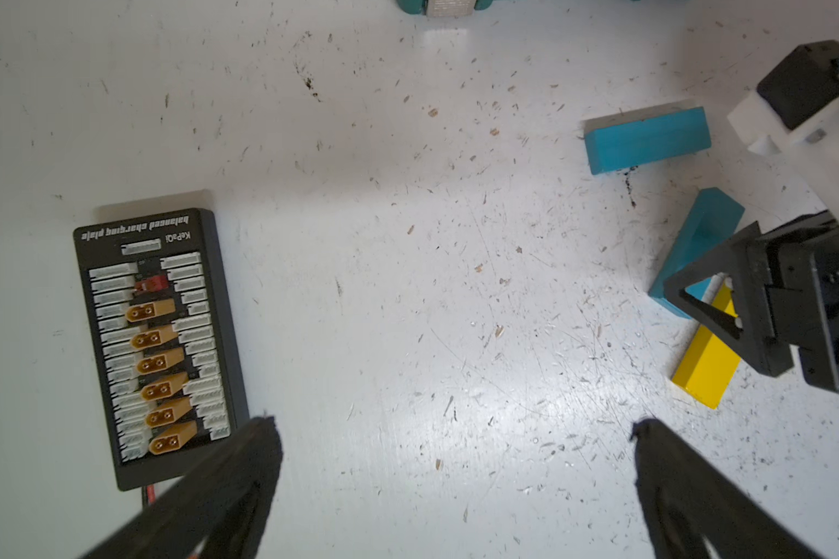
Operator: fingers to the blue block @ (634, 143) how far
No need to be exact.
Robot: That's about 24 cm.
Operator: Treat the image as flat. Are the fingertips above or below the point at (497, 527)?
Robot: The fingertips appear above the point at (497, 527) in the image.
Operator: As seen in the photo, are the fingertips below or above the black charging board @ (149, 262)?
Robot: In the photo, the fingertips are below the black charging board @ (149, 262).
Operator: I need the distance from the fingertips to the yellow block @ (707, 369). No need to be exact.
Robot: That's about 26 cm.
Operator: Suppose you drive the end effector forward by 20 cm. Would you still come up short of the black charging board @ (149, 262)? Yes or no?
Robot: No.
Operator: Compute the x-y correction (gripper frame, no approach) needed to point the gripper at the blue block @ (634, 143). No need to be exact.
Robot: Move the gripper 13 cm to the right and 2 cm up.
